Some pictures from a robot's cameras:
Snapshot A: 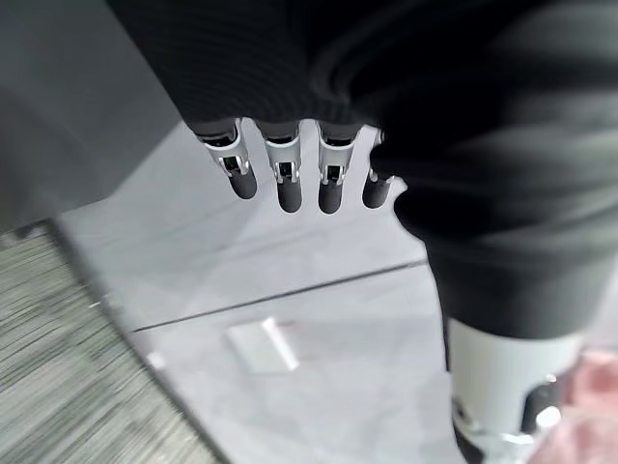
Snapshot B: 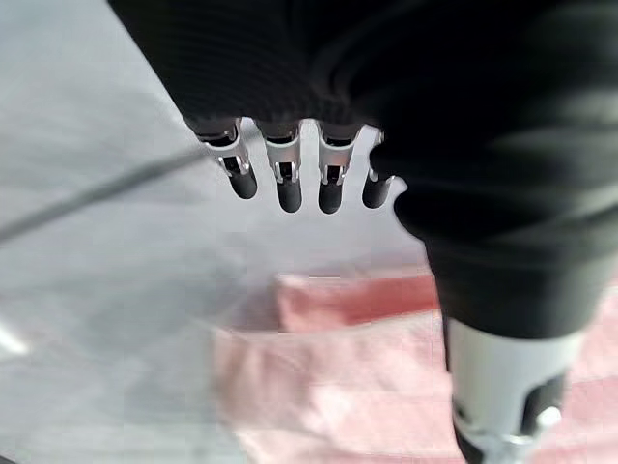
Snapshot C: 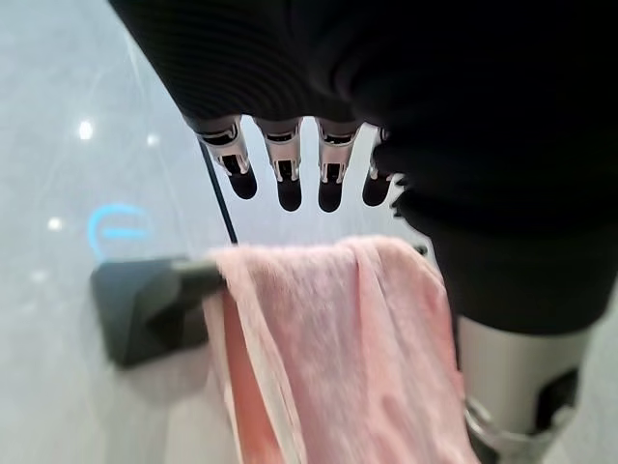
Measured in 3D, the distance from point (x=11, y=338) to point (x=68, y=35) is 29 centimeters.
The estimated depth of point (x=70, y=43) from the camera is 29 centimeters.
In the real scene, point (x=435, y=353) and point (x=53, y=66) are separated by 44 centimeters, point to point.
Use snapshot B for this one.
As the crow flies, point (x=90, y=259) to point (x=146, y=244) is 6 centimeters.
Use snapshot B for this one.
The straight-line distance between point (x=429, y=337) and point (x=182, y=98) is 25 centimeters.
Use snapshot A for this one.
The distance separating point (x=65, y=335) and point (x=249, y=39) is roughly 68 centimeters.
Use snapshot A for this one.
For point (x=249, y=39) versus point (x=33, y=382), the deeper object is point (x=33, y=382).
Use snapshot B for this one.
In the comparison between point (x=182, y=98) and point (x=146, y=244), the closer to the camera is point (x=182, y=98).
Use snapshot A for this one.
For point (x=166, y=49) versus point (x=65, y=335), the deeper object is point (x=65, y=335).
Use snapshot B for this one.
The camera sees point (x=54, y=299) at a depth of 32 centimeters.
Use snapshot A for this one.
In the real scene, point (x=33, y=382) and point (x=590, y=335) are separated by 77 centimeters, point to point.
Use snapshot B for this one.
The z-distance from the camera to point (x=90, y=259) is 29 centimeters.
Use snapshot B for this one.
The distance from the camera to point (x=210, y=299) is 32 centimeters.
